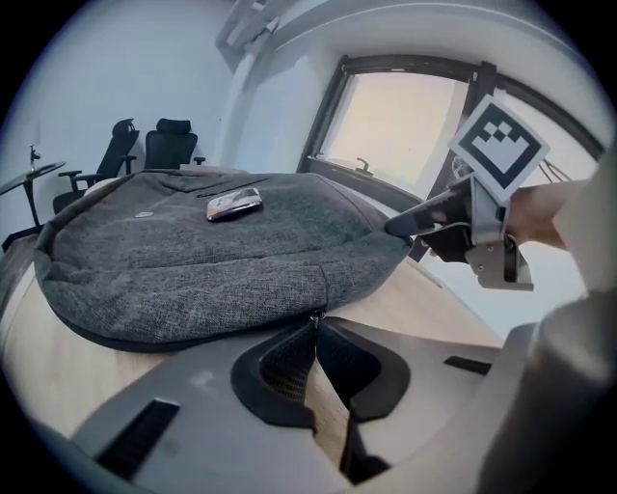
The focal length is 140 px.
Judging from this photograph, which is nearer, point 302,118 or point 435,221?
point 435,221

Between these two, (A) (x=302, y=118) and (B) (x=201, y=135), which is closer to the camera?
(A) (x=302, y=118)

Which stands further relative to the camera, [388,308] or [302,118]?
[302,118]

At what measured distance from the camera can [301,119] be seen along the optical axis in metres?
0.771

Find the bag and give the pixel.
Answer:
[193, 260]

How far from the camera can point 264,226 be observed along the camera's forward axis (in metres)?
0.155

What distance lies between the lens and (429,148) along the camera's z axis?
505 millimetres

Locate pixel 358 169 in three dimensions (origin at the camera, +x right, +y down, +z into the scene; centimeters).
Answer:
(27.2, -45.4, 76.9)

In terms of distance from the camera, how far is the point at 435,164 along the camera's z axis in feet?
1.660

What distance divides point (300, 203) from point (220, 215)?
3.92 inches

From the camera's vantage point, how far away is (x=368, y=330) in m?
0.079

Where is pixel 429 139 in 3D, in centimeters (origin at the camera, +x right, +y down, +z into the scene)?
(57.3, -52.4, 49.2)

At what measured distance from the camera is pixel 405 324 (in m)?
0.164

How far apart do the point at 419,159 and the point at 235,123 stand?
146.3cm

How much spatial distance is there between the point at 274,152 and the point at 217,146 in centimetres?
70.3

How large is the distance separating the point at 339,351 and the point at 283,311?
0.045m

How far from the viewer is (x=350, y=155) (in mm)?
814

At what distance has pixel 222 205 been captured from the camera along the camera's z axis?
0.158 meters
